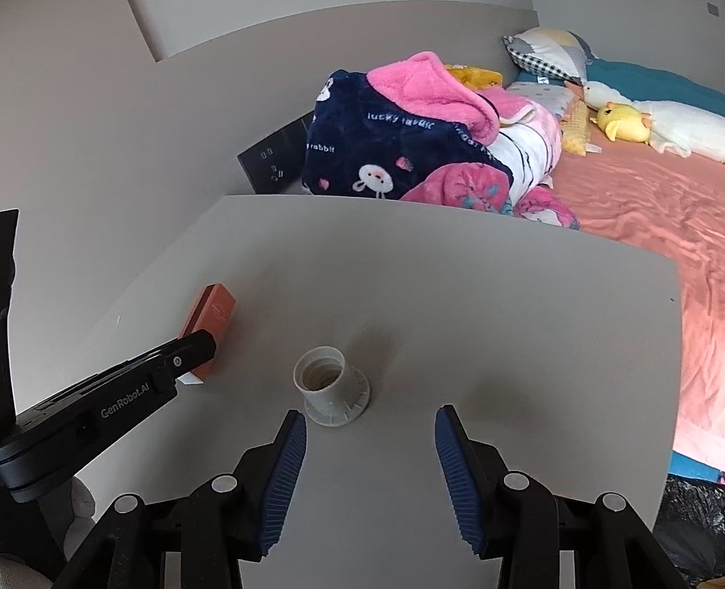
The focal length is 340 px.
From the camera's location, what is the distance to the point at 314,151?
1.514 feet

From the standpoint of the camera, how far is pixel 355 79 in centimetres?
39.8

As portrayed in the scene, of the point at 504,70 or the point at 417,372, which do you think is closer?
the point at 417,372

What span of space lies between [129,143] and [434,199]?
0.354 metres

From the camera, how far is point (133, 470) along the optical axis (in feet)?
0.527

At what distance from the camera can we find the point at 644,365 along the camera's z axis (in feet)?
0.394

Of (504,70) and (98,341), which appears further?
(504,70)

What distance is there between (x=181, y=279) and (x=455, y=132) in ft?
1.098

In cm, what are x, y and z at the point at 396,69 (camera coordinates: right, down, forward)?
(4.2, -30.2, 38.4)

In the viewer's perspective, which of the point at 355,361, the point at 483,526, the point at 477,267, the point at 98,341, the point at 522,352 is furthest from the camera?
the point at 98,341

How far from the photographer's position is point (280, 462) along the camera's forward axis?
0.269 ft

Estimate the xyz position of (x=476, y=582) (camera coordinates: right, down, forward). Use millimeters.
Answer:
(41, 101, 85)

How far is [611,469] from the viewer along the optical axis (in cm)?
9.6

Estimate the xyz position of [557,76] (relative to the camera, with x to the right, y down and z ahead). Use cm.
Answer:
(83.5, -99.3, 110.6)

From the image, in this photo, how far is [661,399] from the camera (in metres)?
0.106

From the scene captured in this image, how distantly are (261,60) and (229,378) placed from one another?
46.3cm

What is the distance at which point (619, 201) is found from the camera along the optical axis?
62.0 centimetres

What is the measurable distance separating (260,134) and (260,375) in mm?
399

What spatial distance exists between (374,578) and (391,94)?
47.1 centimetres

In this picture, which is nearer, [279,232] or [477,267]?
[477,267]

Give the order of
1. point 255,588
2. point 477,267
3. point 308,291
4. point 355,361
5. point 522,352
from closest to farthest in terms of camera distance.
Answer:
point 255,588, point 522,352, point 355,361, point 477,267, point 308,291

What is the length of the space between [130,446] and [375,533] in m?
0.175

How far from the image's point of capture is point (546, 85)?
108.8 centimetres
